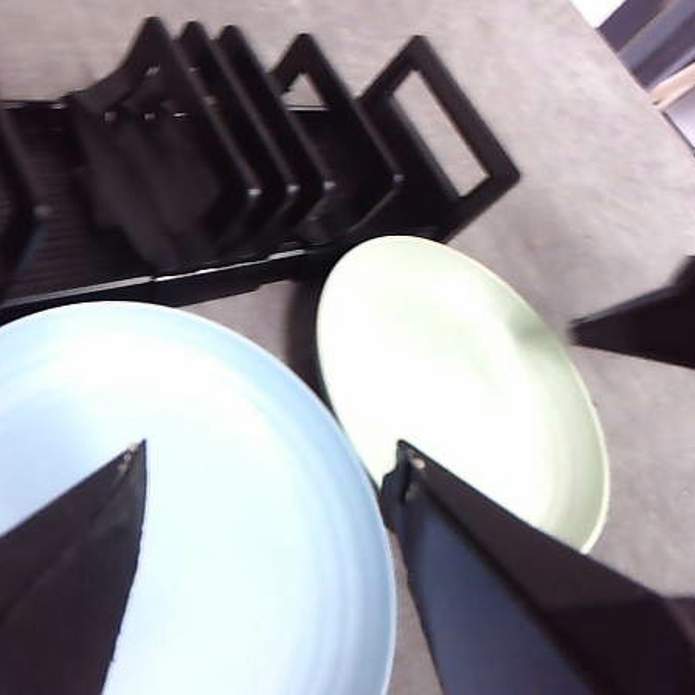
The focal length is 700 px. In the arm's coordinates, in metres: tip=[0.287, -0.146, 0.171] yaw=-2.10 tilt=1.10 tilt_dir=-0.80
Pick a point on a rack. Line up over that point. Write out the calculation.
Rack: at (121, 183)
Spot straight below the gripper: (47, 685)
Error right in the image ≈ -0.013 m (measured parallel to the ground, though from here the point appears right of the landing spot)
Error up in the image ≈ 0.212 m
Image right, in the arm's axes = (cos(yaw), sin(yaw)) = (cos(-2.10), sin(-2.10)) = (-0.505, -0.863)
Image up, in the arm's axes = (-sin(yaw), cos(yaw)) = (0.863, -0.505)
Move = error right × image right + error up × image up = -0.013 × (-0.505, -0.863) + 0.212 × (0.863, -0.505) = (0.190, -0.096) m
Goal = tip + move = (0.287, -0.146) + (0.190, -0.096) = (0.477, -0.242) m
Length of the move = √(0.190² + (-0.096)²) = 0.213 m
Lined up already (within 0.02 m)? 0.213 ≥ 0.02, so no
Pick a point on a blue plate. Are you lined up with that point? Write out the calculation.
Blue plate: at (213, 478)
Spot straight below the gripper: (47, 685)
Error right in the image ≈ 0.055 m
Error up in the image ≈ 0.086 m
Image right, in the arm's axes = (cos(yaw), sin(yaw)) = (cos(-2.10), sin(-2.10)) = (-0.505, -0.863)
Image up, in the arm's axes = (-sin(yaw), cos(yaw)) = (0.863, -0.505)
Move = error right × image right + error up × image up = 0.055 × (-0.505, -0.863) + 0.086 × (0.863, -0.505) = (0.046, -0.091) m
Goal = tip + move = (0.287, -0.146) + (0.046, -0.091) = (0.333, -0.237) m
Length of the move = √(0.046² + (-0.091)²) = 0.102 m
Lined up (within 0.02 m)? 0.102 ≥ 0.02, so no
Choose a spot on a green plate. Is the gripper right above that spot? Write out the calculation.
Green plate: at (461, 371)
Spot straight below the gripper: (47, 685)
Error right in the image ≈ 0.212 m
Error up in the image ≈ 0.190 m
Image right, in the arm's axes = (cos(yaw), sin(yaw)) = (cos(-2.10), sin(-2.10)) = (-0.505, -0.863)
Image up, in the arm's axes = (-sin(yaw), cos(yaw)) = (0.863, -0.505)
Move = error right × image right + error up × image up = 0.212 × (-0.505, -0.863) + 0.190 × (0.863, -0.505) = (0.057, -0.279) m
Goal = tip + move = (0.287, -0.146) + (0.057, -0.279) = (0.344, -0.425) m
Length of the move = √(0.057² + (-0.279)²) = 0.285 m
Lined up (within 0.02 m)? 0.285 ≥ 0.02, so no
